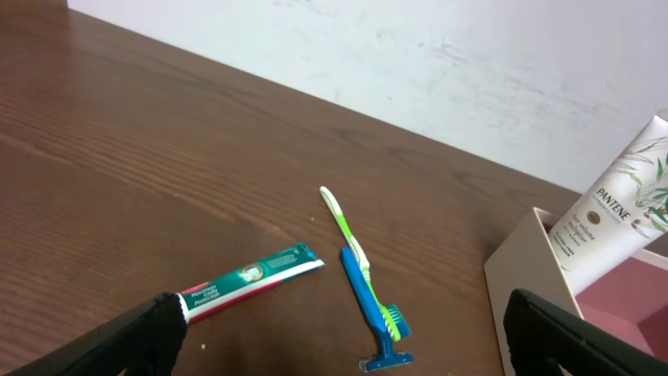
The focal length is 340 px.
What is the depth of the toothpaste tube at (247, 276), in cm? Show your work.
True span ≈ 2.1 cm
Edge pixels: (244, 267), (255, 293)
Span in the image = sqrt((255 - 244)^2 + (293 - 267)^2) = 28 px
Depth = focal length * true span / span in the image = 340 * 2.1 / 28 = 25.5 cm
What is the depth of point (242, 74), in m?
0.579
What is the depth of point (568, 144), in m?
0.579
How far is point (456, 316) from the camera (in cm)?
31.2
